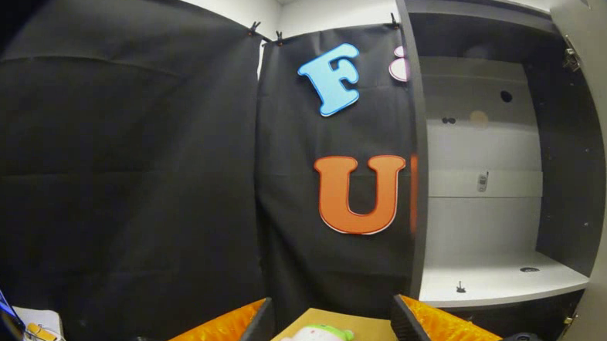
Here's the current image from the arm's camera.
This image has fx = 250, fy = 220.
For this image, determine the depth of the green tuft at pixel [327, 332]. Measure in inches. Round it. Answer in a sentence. In this image, the depth of the green tuft at pixel [327, 332] is roughly 18 in.
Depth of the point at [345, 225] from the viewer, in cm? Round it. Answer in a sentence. In this image, the depth of the point at [345, 225] is roughly 76 cm.
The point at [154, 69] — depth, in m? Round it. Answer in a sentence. The z-distance from the camera to the point at [154, 69] is 0.62 m.
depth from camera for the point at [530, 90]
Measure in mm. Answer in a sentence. The distance from the camera to the point at [530, 90] is 394 mm.
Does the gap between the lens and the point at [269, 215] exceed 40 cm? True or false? True
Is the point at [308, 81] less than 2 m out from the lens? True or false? True
